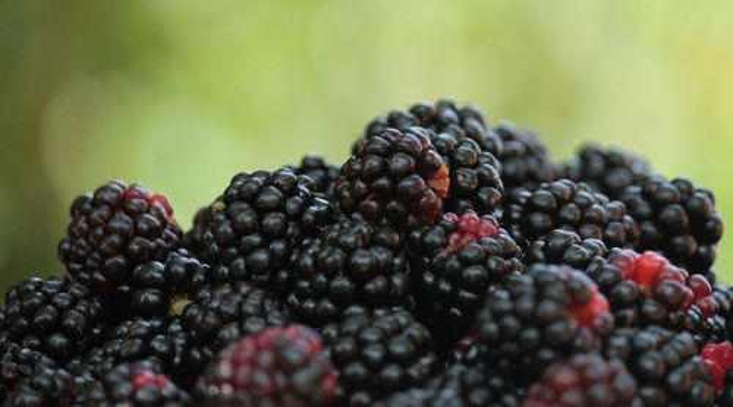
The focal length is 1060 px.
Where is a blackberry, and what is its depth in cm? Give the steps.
Pixel: (538, 322)
Edges: (465, 359), (600, 293)
Apparent size = √((600 - 465)² + (359 - 293)²) = 150 px
Actual size ≈ 2.3 cm
Depth = focal length × actual size / apparent size = 1060 × 2.3 / 150 = 16.3 cm
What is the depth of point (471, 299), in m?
0.180
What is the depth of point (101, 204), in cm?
20.5
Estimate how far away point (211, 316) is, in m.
0.178
